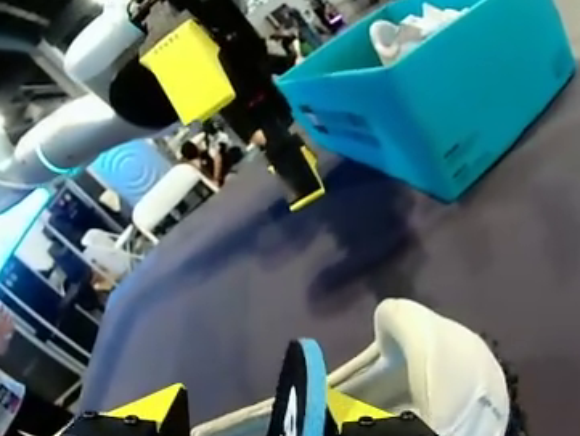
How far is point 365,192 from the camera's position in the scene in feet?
1.310

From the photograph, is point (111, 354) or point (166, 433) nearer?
point (166, 433)

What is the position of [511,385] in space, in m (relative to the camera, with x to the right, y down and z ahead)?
(0.132, 0.089, 0.147)

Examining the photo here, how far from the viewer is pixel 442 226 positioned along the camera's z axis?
0.280 m

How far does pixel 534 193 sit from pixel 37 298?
3.222m

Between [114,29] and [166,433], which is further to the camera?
[114,29]

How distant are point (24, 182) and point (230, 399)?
0.486 m

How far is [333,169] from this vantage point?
0.499 m

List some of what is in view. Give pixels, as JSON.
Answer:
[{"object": "blue foam insole", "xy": [298, 431]}]

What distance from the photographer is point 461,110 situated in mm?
258

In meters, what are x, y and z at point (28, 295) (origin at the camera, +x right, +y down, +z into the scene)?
(-2.228, 0.594, 2.203)

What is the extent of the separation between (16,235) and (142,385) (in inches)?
74.46

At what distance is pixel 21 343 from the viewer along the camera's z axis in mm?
1960

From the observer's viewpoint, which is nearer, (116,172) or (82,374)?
(82,374)

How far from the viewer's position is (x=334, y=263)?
13.35 inches

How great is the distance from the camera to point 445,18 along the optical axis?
1.200 ft

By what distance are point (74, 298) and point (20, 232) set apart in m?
1.064

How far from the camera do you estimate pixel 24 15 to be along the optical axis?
3919mm
